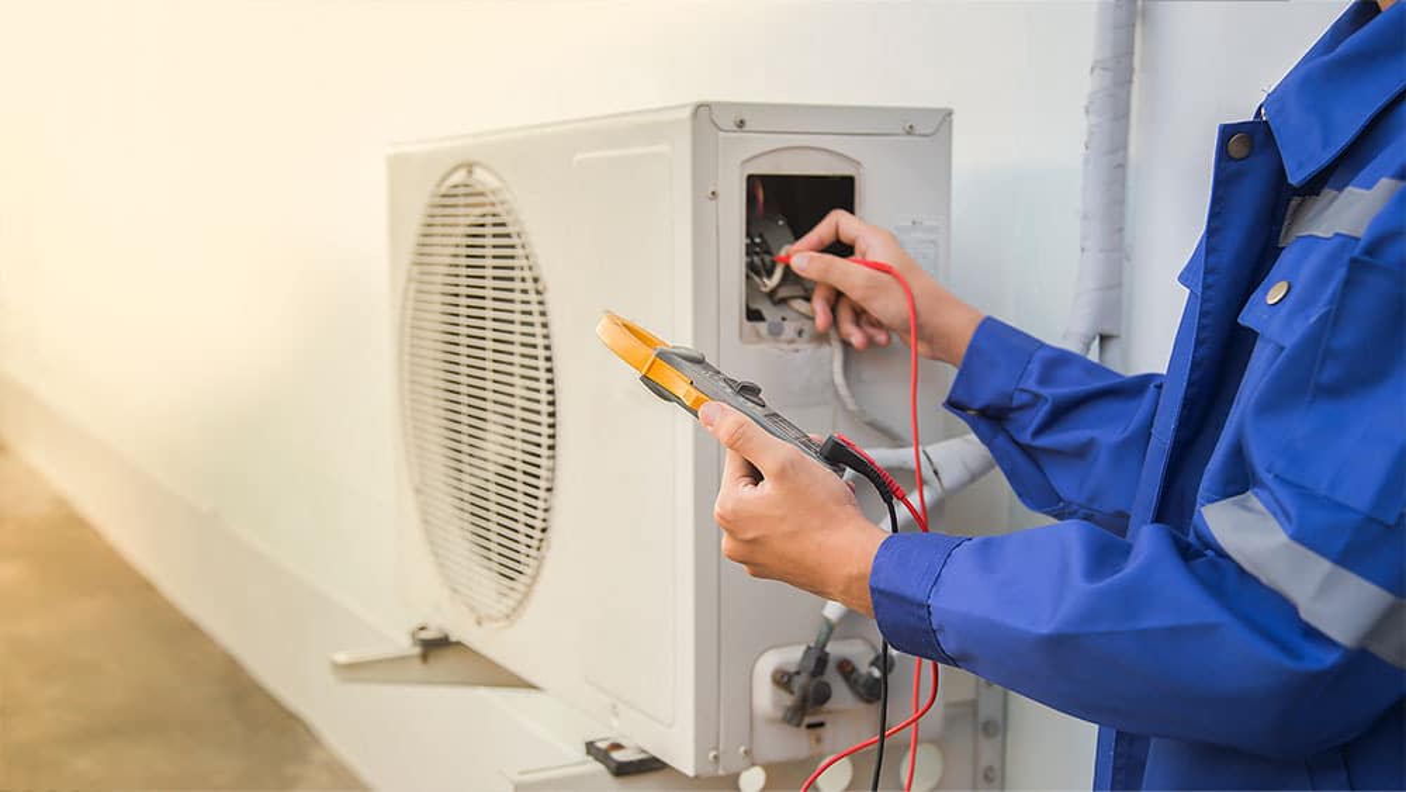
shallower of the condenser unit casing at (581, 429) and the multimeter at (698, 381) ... the multimeter
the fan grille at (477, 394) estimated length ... 0.42 meters
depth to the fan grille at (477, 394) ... 1.91 meters
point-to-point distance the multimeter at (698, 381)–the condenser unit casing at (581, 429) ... 0.30 meters
